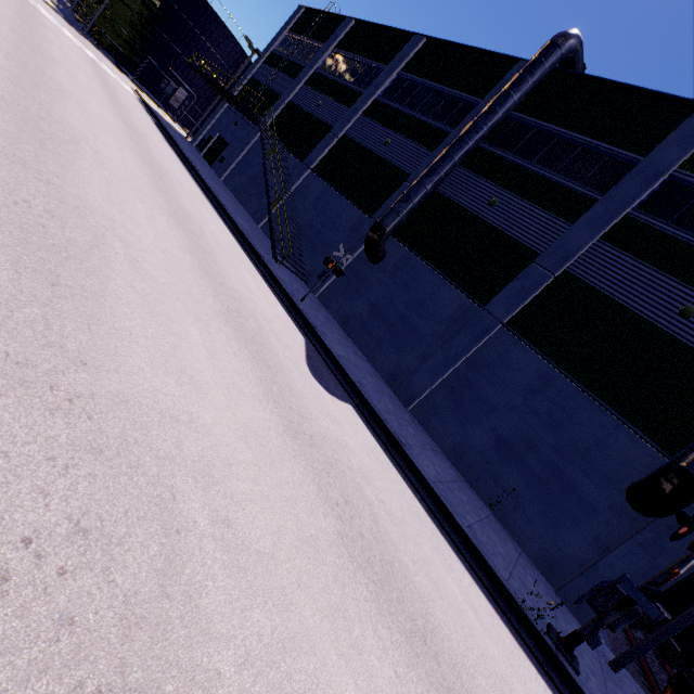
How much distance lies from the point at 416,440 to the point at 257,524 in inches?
323

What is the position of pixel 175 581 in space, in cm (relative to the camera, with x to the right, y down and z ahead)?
(-130, 178, 263)

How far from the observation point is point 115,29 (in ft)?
121

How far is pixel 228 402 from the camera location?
502cm

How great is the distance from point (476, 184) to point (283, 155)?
44.0 feet

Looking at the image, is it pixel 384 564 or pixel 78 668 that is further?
pixel 384 564

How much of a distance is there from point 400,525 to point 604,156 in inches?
619

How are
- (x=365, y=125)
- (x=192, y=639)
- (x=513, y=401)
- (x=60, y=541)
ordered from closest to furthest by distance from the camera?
(x=60, y=541), (x=192, y=639), (x=513, y=401), (x=365, y=125)

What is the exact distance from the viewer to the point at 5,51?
9.77 metres

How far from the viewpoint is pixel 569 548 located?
10.3 meters

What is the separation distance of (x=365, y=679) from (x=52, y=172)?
8865 mm

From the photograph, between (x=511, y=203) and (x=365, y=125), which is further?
(x=365, y=125)

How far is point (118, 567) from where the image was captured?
7.94 ft

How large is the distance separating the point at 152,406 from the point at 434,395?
11.5m

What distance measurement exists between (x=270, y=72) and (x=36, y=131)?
28753 mm

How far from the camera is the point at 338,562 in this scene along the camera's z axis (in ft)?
13.9

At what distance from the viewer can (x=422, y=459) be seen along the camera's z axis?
9.94m

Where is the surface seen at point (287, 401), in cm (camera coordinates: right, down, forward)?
(-112, 104, 660)

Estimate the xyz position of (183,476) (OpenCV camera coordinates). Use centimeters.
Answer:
(-161, 128, 343)

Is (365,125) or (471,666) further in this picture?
(365,125)

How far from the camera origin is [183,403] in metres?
4.25

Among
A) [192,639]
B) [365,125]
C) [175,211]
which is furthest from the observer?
[365,125]

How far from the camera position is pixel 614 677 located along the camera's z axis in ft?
27.2
